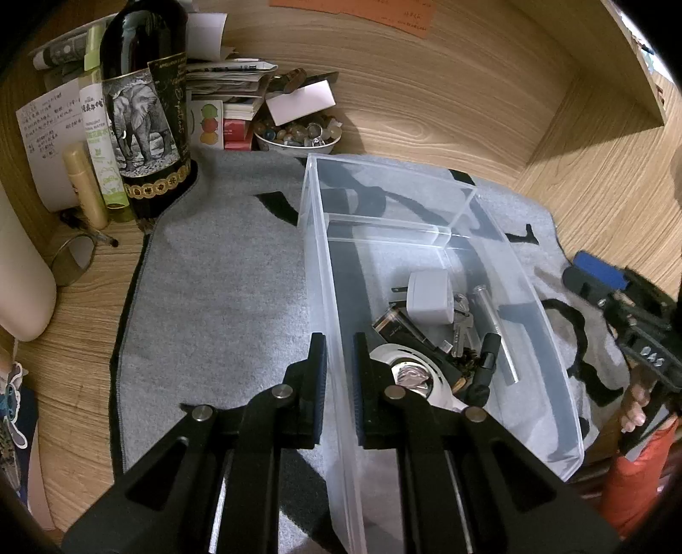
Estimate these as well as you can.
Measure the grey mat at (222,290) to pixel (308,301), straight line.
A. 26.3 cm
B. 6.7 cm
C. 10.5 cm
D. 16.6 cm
B.
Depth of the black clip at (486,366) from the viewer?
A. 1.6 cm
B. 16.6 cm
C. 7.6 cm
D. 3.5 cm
B.
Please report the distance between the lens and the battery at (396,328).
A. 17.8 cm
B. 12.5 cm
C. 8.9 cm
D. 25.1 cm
A.
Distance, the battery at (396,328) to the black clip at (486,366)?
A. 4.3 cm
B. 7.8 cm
B.
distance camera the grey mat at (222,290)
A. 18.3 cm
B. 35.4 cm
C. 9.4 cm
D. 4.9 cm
A.
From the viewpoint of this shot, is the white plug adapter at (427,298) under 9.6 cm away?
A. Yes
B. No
B.
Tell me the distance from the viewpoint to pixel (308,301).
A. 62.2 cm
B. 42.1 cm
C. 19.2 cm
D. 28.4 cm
C.
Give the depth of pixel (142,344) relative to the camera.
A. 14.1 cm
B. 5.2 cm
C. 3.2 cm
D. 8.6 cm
A.
